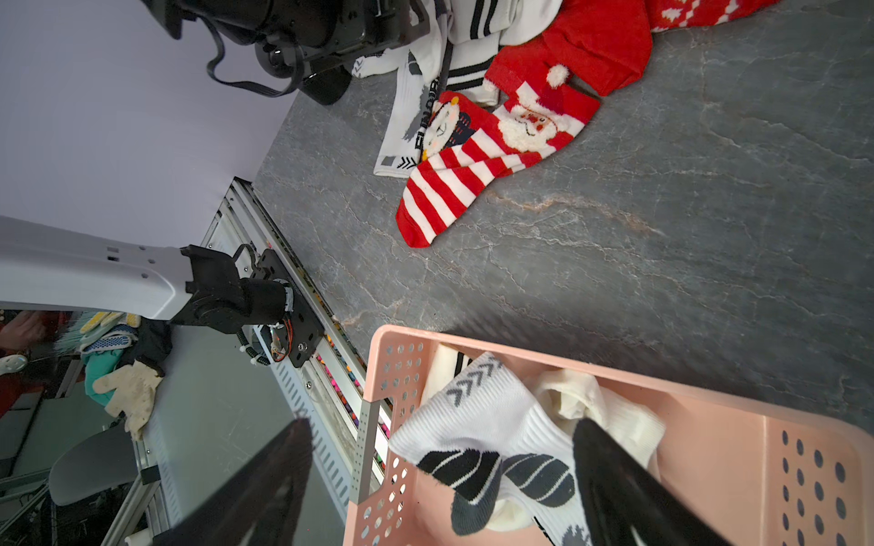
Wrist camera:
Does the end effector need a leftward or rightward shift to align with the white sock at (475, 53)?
I'm going with right.
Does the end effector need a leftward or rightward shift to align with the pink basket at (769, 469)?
I'm going with right.
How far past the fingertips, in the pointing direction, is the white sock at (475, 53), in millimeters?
369 millimeters.
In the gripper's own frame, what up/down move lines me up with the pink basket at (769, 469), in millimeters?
Go 110 millimeters down.
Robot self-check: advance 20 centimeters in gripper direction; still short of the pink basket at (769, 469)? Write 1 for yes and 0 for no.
0
